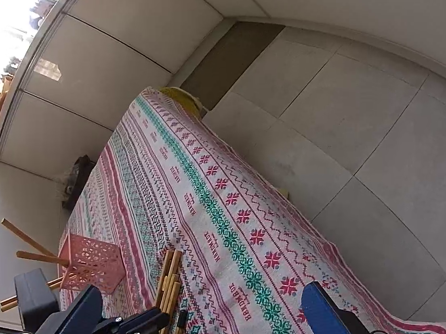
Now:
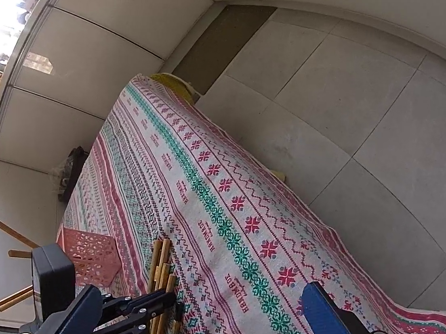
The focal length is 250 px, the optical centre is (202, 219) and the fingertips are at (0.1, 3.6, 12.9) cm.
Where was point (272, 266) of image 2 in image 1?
[274, 276]
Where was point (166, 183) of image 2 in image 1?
[174, 195]
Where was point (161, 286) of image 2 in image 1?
[168, 296]
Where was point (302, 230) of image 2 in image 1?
[304, 243]
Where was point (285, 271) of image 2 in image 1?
[287, 281]
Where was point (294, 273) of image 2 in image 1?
[296, 283]
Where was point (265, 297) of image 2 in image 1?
[267, 306]
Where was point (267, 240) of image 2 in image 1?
[271, 251]
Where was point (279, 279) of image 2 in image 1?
[281, 288]
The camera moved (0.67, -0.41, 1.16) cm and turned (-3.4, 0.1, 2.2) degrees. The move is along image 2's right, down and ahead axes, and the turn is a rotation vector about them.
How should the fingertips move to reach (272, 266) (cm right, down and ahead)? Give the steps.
Match in image 1: (274, 276)
Lens distortion: small
Corrected for the turn = (274, 276) rotated by (3.4, -0.1, -2.2) degrees = (275, 258)
Shift in y = 258 - 266 = -8 px, too small to triangulate
Estimated depth ≈ 19.4 cm
Right of the camera ≈ 5.6 cm
Down from the camera ≈ 3.8 cm
Offset = (right, down, depth) - fingertips = (5.6, 3.8, 19.4) - (0.1, 3.6, 12.9) = (5.5, 0.2, 6.5) cm
Would closing now pinch that exact spot? no
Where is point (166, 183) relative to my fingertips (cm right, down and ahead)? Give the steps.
Match in image 1: (174, 195)
Lens distortion: small
Corrected for the turn = (174, 195) rotated by (3.4, -0.1, -2.2) degrees = (172, 181)
Shift in x = 172 - 166 = 6 px, too small to triangulate
Estimated depth ≈ 33.7 cm
Right of the camera = (x - centre x) · depth / focal length = (166 - 202) · 33.7 / 250 = -4.9 cm
Down from the camera = (y - centre y) · depth / focal length = (183 - 219) · 33.7 / 250 = -4.9 cm
Offset = (right, down, depth) - fingertips = (-4.9, -4.9, 33.7) - (0.1, 3.6, 12.9) = (-5.0, -8.5, 20.8) cm
Would closing now pinch that exact spot? no
